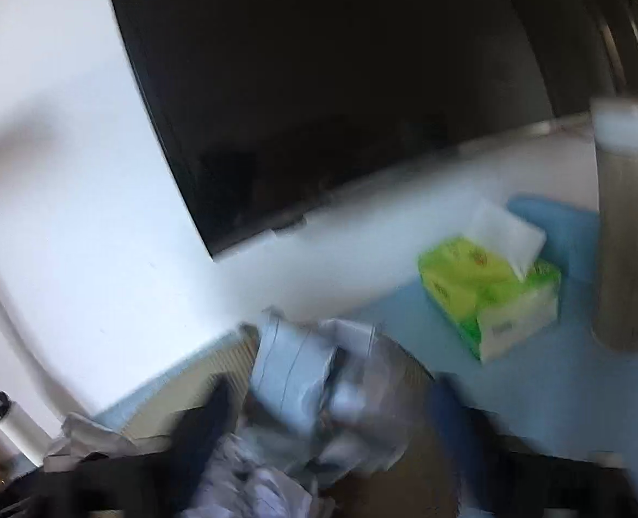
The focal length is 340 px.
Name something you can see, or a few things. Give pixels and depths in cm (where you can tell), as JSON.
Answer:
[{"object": "green tissue pack", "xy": [484, 286], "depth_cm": 26.1}, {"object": "dark screen", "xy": [327, 69], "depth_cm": 21.9}, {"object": "tall clear canister", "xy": [634, 232]}]

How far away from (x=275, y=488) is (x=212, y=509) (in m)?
0.04

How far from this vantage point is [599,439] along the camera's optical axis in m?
0.14

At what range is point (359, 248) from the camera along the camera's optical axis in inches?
14.87

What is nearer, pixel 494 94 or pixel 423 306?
pixel 494 94

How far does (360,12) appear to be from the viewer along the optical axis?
211 millimetres

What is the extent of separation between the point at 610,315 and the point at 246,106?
33.4 cm

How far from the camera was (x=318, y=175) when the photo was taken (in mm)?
241

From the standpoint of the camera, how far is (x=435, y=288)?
0.32 metres

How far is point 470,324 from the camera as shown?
253mm

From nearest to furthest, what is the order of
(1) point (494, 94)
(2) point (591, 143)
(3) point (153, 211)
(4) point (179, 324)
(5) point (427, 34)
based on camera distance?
(5) point (427, 34), (1) point (494, 94), (3) point (153, 211), (4) point (179, 324), (2) point (591, 143)

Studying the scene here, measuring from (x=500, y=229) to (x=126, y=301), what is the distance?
1.252 ft

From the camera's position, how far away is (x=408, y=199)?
1.229 feet

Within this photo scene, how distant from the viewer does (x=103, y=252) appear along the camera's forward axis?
29.9 centimetres

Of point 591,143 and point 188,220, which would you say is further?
point 591,143

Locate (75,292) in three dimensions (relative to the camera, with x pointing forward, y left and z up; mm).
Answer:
(298, 269, -31)

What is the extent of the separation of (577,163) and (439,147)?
0.41m

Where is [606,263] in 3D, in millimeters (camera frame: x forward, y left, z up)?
(200, -234, 2)
